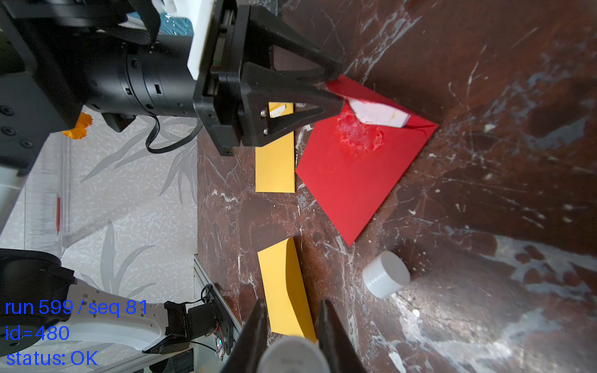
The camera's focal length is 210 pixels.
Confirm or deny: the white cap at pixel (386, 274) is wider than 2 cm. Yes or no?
Yes.
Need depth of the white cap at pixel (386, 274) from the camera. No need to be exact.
Roughly 14 cm.
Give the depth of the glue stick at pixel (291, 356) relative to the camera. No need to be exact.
Roughly 6 cm.
